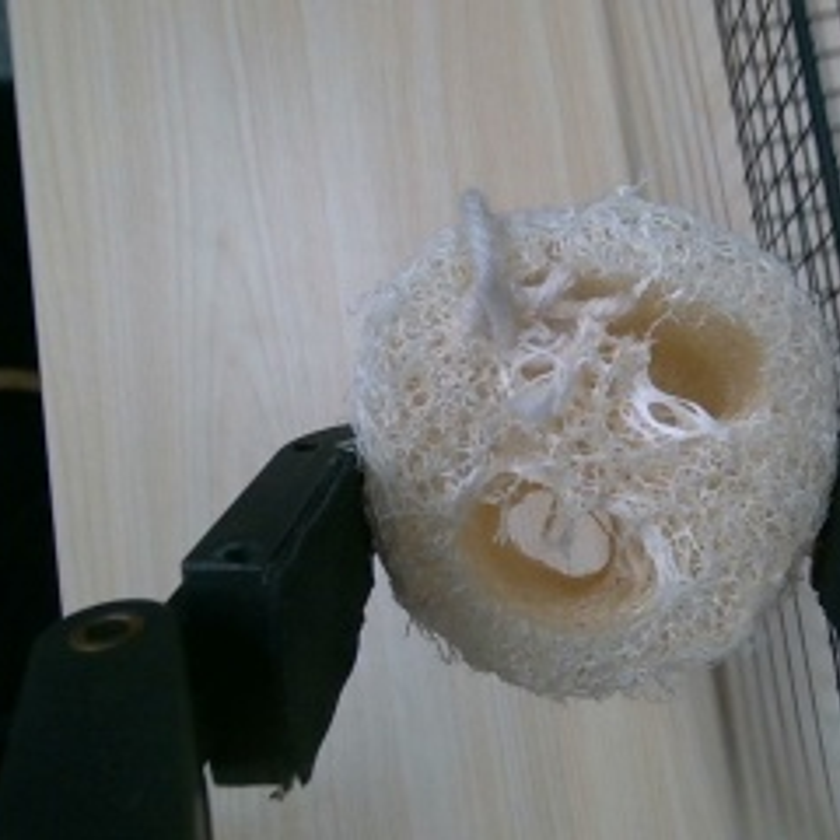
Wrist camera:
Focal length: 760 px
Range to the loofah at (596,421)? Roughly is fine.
7 cm.
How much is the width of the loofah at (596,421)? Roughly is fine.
It's about 5 cm across.
